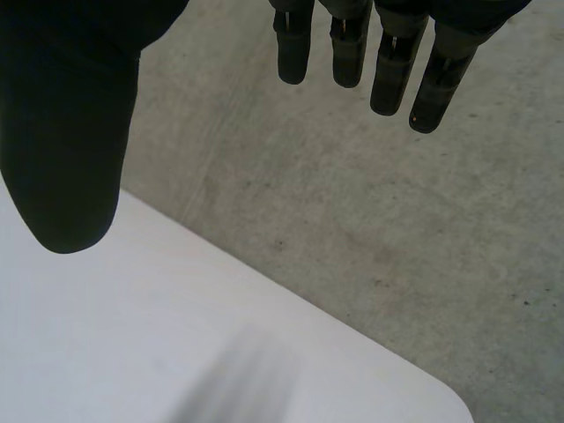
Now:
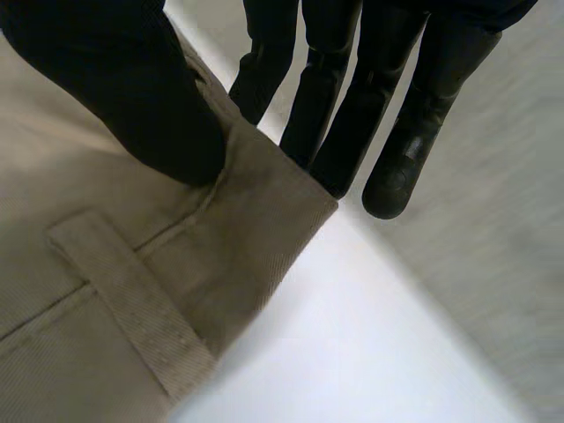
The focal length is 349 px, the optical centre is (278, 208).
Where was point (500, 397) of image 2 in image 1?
[374, 354]
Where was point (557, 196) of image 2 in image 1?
[358, 208]
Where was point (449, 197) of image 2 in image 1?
[297, 229]
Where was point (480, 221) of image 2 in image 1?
[321, 238]
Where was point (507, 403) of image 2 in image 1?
[380, 356]
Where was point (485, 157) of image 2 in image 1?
[307, 195]
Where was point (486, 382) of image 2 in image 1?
[361, 348]
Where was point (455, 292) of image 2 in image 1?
[325, 293]
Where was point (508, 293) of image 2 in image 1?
[356, 280]
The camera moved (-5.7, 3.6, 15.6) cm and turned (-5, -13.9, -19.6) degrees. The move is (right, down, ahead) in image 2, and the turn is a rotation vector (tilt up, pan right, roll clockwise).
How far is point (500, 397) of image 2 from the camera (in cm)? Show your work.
In image 1: (374, 354)
Lens distortion: small
Corrected for the turn = (374, 354) rotated by (5, 13.9, 19.6) degrees = (411, 369)
Shift in x = 411 - 500 = -89 px
Pixels from centre = 411 - 278 = 133 px
Depth = (focal length * move right - pixels from centre * move ahead) / shift = (349 * (-5.7) - 133 * 15.6) / (-89) = (-1989.3 - 2074.8) / (-89) = -4064.1 / (-89) = 45.7 cm
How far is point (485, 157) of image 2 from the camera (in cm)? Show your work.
In image 1: (307, 195)
Lens distortion: small
Corrected for the turn = (307, 195) rotated by (5, 13.9, 19.6) degrees = (403, 189)
Shift in x = 403 - 485 = -82 px
Pixels from centre = 403 - 278 = 125 px
Depth = (focal length * move right - pixels from centre * move ahead) / shift = (349 * (-5.7) - 125 * 15.6) / (-82) = (-1989.3 - 1950) / (-82) = -3939.3 / (-82) = 48.0 cm
